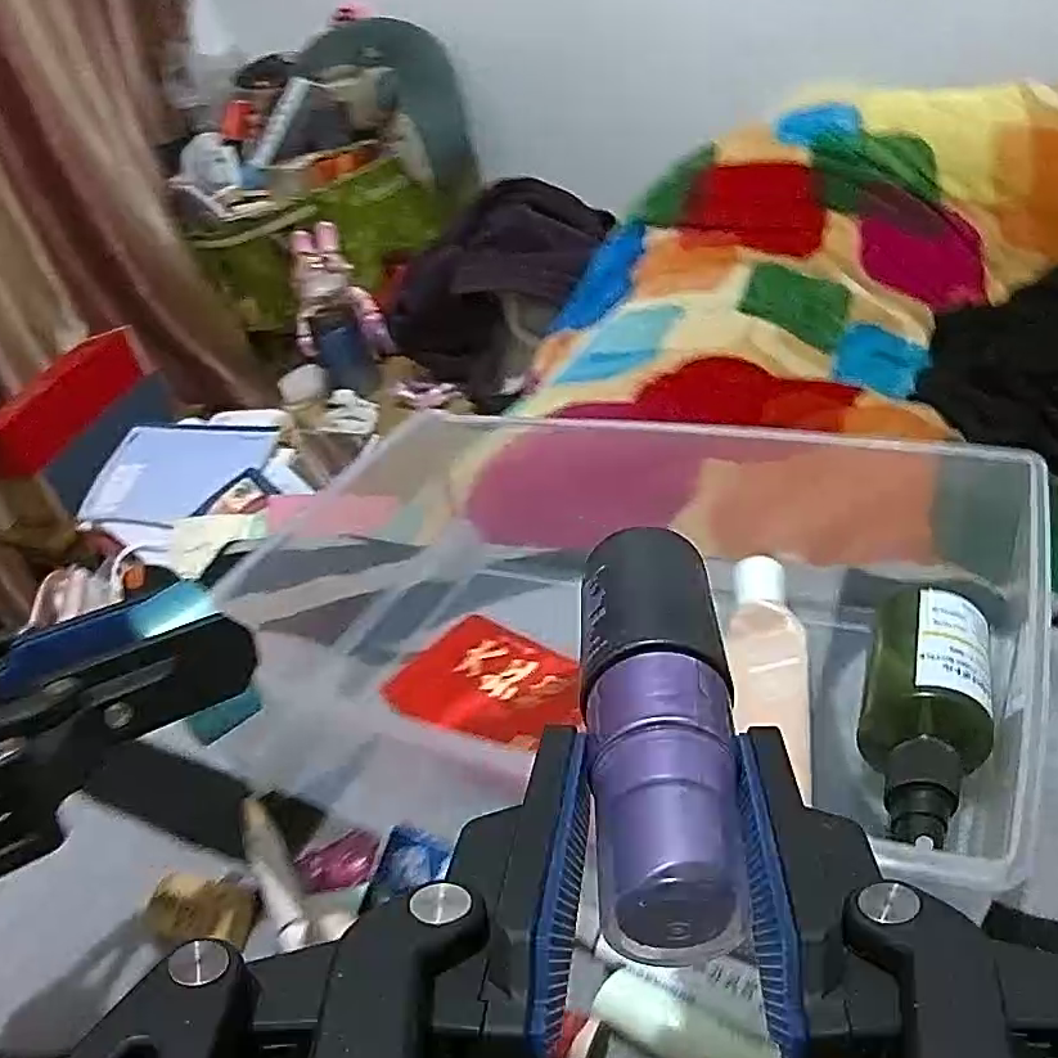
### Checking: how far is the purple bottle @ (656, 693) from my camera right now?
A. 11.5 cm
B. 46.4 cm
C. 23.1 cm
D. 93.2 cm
A.

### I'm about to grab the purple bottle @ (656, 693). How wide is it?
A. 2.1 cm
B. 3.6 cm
A.

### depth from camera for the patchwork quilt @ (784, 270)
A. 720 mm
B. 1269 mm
A.

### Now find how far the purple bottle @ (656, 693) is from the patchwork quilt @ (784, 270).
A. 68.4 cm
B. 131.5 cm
A.

